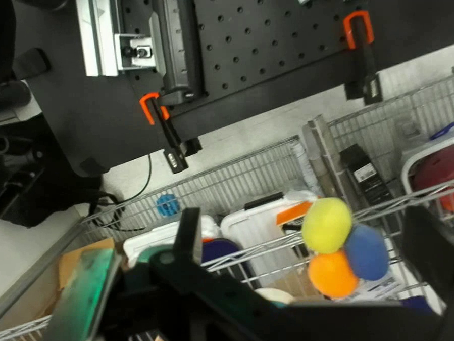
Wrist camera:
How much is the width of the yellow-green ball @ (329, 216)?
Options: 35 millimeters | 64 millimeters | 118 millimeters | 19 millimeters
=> 64 millimeters
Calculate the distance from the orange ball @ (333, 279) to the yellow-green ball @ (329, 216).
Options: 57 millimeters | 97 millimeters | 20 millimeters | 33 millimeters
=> 97 millimeters
